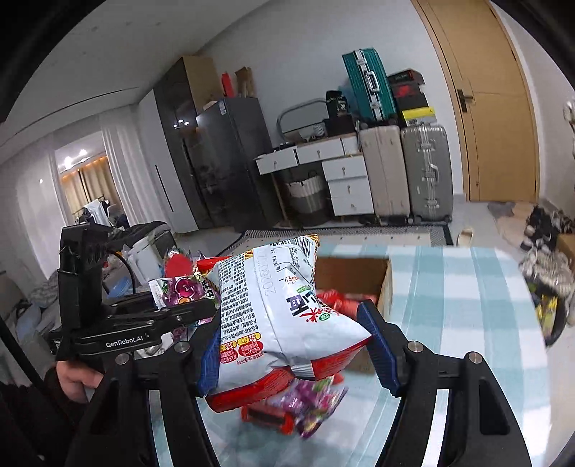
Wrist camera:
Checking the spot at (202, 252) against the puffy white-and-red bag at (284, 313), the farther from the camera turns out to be the spot at (202, 252).
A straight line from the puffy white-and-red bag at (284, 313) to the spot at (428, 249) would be 0.49 meters long.
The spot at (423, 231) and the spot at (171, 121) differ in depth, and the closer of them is the spot at (423, 231).
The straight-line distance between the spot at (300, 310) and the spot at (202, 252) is 2.46 meters.
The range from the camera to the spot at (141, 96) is 2.27 meters.
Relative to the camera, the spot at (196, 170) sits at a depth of 2.51 meters.
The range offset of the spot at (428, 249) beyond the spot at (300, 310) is 0.37 meters.
